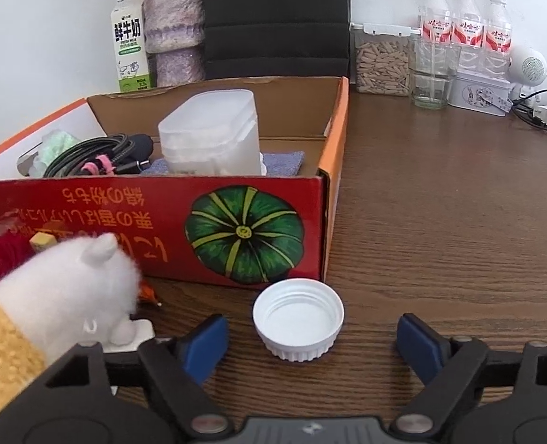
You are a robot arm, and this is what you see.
the spot at pixel (332, 31) camera range (centimetres)	51
range delta the spot at pixel (279, 38) minus the spot at pixel (236, 403) (centimetres)	40
less depth (the spot at pixel (475, 198) vs the spot at pixel (153, 327))	spot at pixel (153, 327)
the spot at pixel (73, 267) → the spot at pixel (449, 399) length (centimetres)	15
